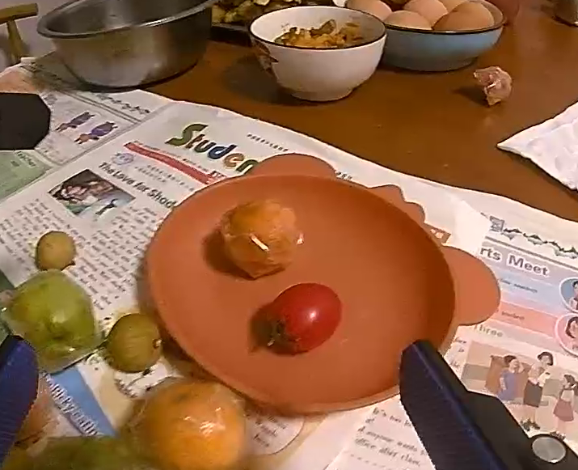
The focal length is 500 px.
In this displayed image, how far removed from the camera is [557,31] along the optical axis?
0.570m

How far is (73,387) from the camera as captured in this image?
8.25 inches

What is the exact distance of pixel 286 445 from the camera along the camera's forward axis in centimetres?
19.2

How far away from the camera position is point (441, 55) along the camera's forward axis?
1.393 feet

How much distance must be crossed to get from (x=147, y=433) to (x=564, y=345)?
20.1cm

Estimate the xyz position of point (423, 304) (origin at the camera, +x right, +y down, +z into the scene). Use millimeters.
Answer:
(65, 33, 231)

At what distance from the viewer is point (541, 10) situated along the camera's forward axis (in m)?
0.644

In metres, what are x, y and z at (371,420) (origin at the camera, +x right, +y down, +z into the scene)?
(0.037, 0.079, 0.200)

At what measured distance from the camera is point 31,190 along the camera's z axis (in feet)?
1.045

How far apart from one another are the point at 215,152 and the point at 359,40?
0.614 ft

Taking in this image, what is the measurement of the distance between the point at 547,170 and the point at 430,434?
0.293 metres

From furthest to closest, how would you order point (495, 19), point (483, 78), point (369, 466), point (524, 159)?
point (495, 19) → point (483, 78) → point (524, 159) → point (369, 466)

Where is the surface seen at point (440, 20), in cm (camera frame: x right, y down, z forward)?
(15.8, -21.0, 44.8)

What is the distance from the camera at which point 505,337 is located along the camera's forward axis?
228mm

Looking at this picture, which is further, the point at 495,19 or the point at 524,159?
the point at 495,19

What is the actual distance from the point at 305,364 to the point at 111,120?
0.285m

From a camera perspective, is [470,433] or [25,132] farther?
[25,132]

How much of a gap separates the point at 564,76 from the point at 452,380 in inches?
19.38

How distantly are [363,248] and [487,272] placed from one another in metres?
0.069

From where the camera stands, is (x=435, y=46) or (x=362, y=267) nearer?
(x=362, y=267)

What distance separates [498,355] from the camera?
8.68 inches

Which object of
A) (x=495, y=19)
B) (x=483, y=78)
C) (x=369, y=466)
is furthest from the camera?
(x=495, y=19)

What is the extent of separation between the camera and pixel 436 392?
0.098 m
